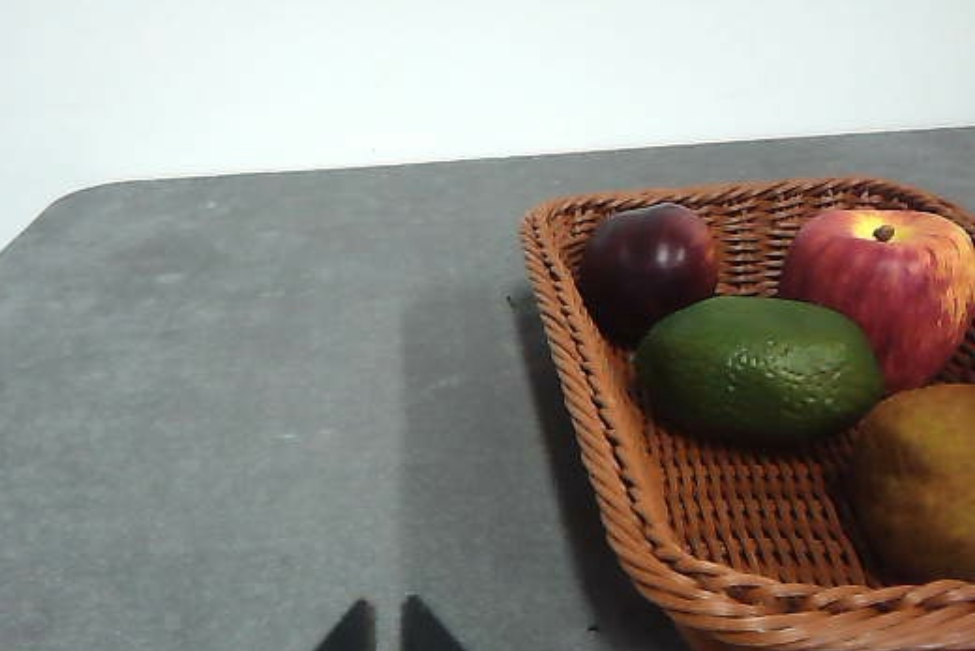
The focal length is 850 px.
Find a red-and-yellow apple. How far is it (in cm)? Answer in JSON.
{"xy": [893, 269], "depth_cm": 31.5}
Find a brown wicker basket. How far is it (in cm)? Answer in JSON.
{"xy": [735, 539], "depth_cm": 28.4}
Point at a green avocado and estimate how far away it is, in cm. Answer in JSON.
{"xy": [739, 370], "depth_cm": 29.6}
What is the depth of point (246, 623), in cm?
28.2
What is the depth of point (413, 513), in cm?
32.6
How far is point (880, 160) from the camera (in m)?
0.639
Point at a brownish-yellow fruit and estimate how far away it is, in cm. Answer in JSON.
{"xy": [914, 441], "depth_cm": 24.9}
